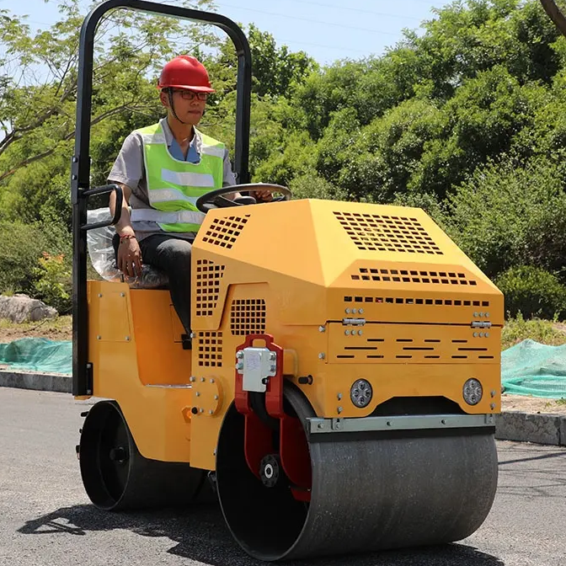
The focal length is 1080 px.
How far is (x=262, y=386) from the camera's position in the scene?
422 cm

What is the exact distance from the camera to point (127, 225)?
5.38m

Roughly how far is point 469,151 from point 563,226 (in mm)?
7015

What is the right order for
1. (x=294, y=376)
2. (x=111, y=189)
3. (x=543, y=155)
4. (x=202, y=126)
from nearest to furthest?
(x=294, y=376) → (x=111, y=189) → (x=202, y=126) → (x=543, y=155)

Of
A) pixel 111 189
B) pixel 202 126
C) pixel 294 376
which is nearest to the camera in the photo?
pixel 294 376

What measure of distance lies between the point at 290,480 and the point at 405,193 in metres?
25.4

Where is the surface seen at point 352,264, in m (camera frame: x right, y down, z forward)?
(0.27, -0.07, 4.21)

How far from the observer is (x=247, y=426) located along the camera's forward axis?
179 inches

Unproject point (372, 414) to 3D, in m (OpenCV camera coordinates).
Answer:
(0.35, 0.52, 4.26)

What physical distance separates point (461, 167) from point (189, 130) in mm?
22855

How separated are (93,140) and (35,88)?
3.59 meters

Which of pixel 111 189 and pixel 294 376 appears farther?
pixel 111 189

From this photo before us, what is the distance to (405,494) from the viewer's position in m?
4.21

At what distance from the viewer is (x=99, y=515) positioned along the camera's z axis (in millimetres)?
5484

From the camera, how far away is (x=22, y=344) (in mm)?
17797

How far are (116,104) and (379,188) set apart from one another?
492 inches

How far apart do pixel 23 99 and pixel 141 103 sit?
7.16 feet

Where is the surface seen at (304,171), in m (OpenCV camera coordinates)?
(0.66, -3.45, 33.38)

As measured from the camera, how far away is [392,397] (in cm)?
429

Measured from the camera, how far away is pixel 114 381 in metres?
5.51

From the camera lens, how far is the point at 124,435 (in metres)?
5.62

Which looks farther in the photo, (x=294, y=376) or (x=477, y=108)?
(x=477, y=108)

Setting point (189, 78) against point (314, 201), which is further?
point (189, 78)
